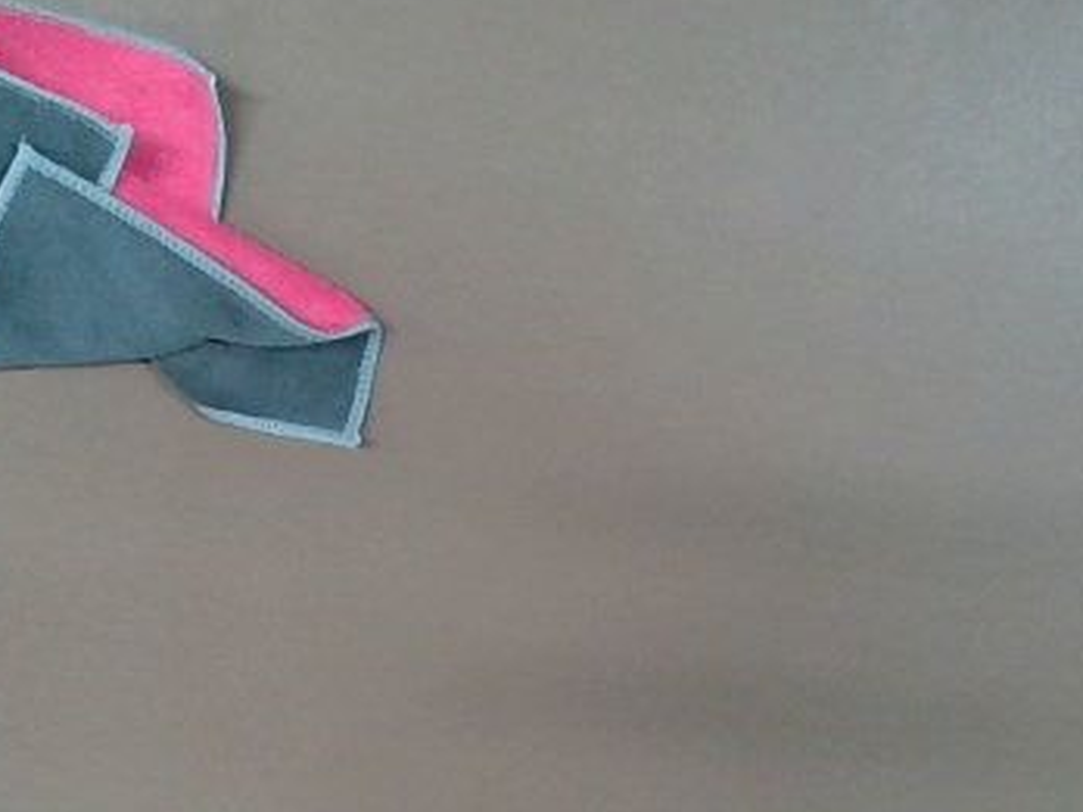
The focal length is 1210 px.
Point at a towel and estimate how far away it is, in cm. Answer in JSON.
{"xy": [113, 247], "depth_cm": 51.3}
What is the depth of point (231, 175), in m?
0.53
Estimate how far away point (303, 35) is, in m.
0.51
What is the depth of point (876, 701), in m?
0.62
